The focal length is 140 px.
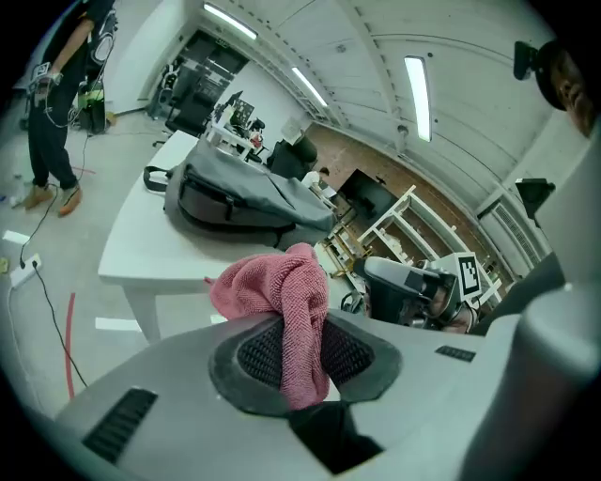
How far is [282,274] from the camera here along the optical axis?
0.09 metres

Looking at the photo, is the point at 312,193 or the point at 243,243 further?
the point at 312,193

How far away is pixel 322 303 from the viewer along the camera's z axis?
86 mm

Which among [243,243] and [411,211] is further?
[411,211]

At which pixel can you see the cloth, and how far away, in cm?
(279,294), 8.5 cm

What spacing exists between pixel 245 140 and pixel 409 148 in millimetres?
3330

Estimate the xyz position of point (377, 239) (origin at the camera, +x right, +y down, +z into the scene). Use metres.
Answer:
(1.548, -0.039, 2.715)

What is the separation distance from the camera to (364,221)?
2.72m

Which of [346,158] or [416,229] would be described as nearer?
[416,229]

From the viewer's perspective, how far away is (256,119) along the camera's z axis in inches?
95.42

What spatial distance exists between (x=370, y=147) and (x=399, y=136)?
1.06 m

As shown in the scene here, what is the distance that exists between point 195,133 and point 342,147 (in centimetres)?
367.5

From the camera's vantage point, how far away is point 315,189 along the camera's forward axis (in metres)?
3.01

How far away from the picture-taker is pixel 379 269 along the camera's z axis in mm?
155

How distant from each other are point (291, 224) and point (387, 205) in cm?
271.3

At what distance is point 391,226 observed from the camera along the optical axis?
254.9 centimetres

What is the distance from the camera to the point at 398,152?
2.54m

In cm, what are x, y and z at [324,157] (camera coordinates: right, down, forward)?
(70.7, -258.1, 398.2)
